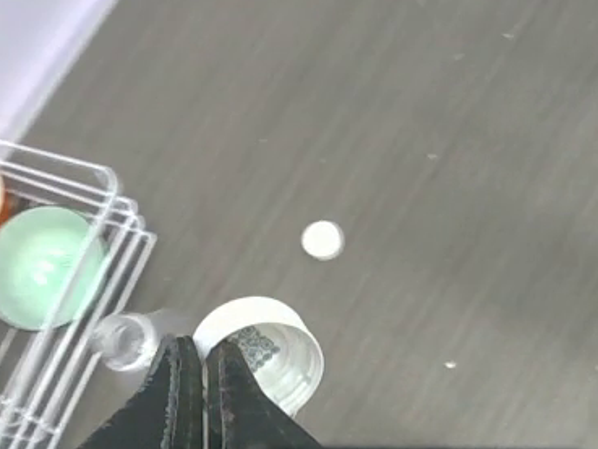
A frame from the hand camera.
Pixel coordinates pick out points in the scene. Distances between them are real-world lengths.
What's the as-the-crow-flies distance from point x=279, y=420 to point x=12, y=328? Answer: Around 56.4 centimetres.
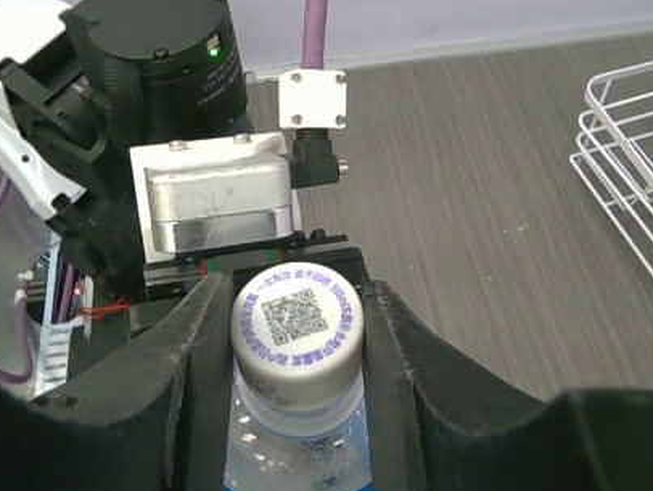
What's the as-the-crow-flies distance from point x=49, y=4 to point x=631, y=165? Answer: Around 55.2 centimetres.
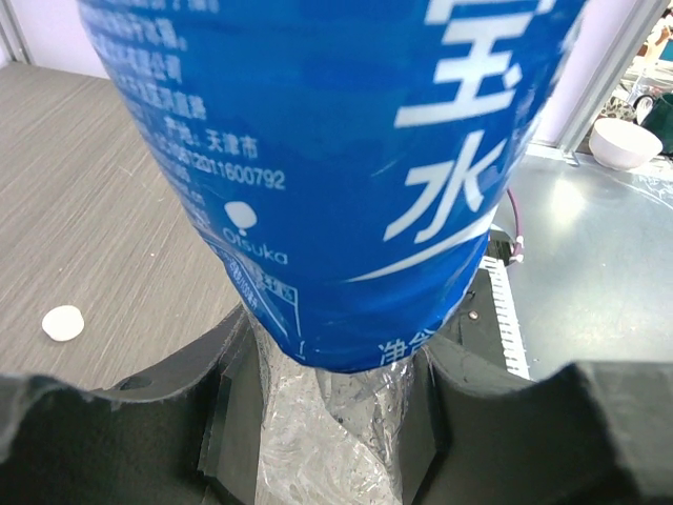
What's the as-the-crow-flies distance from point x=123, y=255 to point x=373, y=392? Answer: Around 42.8 centimetres.
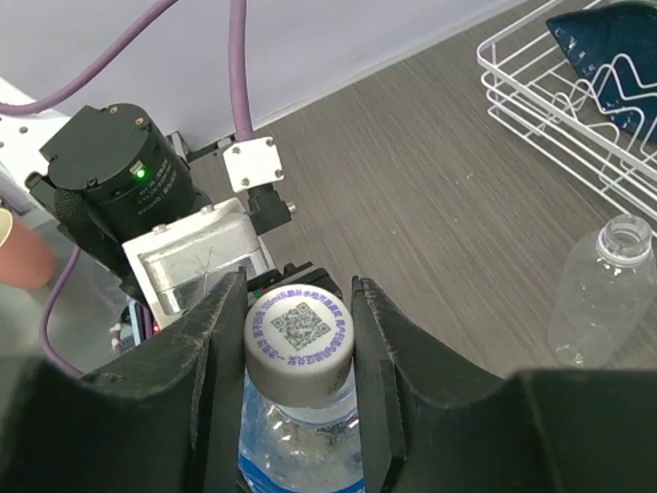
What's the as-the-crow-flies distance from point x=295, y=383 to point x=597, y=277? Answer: Around 31.8 centimetres.
